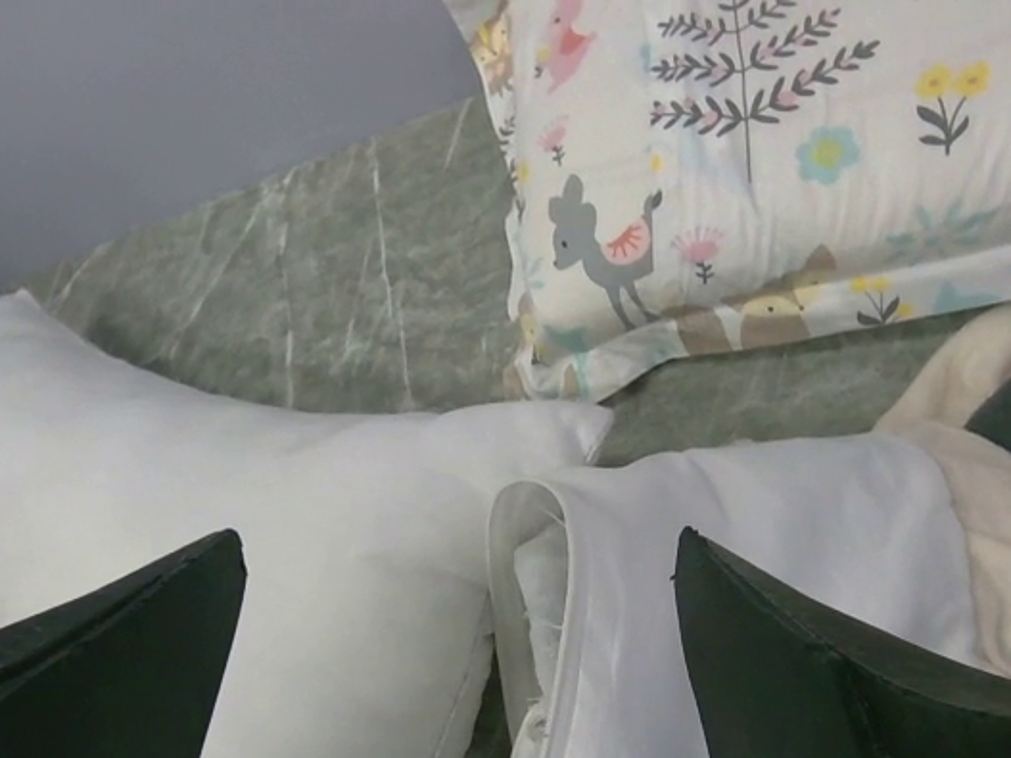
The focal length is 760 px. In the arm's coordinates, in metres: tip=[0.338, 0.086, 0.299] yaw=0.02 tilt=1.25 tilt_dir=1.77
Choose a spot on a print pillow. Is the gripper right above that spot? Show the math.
Print pillow: pixel (812, 154)
Where the gripper would land: (649, 616)
Offset right in the image ≈ 0.070 m
Offset up in the image ≈ 0.217 m
Image right, in the arm's axes = (cos(yaw), sin(yaw)) = (cos(0.02), sin(0.02)) = (1.000, 0.020)
Image up, in the arm's axes = (-sin(yaw), cos(yaw)) = (-0.020, 1.000)
Move = offset right × image right + offset up × image up = 0.070 × (1.000, 0.020) + 0.217 × (-0.020, 1.000) = (0.066, 0.218) m
New position = tip + move = (0.338, 0.086) + (0.066, 0.218) = (0.404, 0.304) m
Distance to move = √(0.066² + 0.218²) = 0.228 m
Lined up (within 0.02 m)? 0.228 ≥ 0.02, so no
